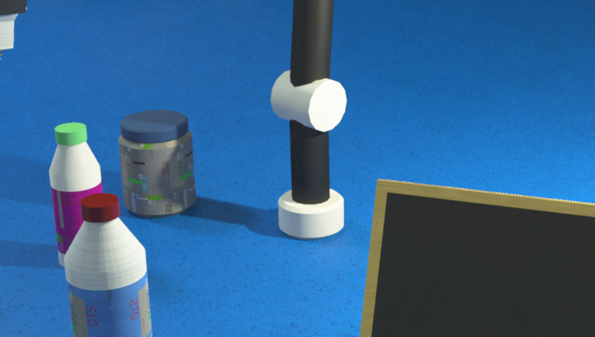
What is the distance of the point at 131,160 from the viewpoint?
1.236 m

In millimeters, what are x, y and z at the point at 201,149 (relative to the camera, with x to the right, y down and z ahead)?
(-122, -24, 1459)

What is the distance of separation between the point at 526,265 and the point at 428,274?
7.2 centimetres

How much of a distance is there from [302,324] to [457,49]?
935mm

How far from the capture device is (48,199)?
1.318 meters

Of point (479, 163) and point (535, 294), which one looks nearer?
point (535, 294)

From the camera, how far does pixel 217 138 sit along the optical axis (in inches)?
58.84

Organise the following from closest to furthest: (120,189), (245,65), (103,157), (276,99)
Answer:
(276,99) < (120,189) < (103,157) < (245,65)

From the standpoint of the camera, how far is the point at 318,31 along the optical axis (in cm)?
113.2

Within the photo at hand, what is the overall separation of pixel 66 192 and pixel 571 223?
1.703 ft

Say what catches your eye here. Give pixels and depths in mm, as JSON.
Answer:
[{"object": "bottle", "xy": [107, 274], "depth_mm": 893}]

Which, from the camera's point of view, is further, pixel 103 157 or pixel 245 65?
pixel 245 65

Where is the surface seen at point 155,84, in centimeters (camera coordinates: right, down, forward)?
(-21.3, -12.6, 172.7)

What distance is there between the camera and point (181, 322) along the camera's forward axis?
1037 mm

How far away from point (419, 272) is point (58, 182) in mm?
426

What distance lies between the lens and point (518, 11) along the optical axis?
2093 millimetres

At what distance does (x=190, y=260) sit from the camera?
1.158 metres

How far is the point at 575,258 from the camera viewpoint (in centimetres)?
80.2
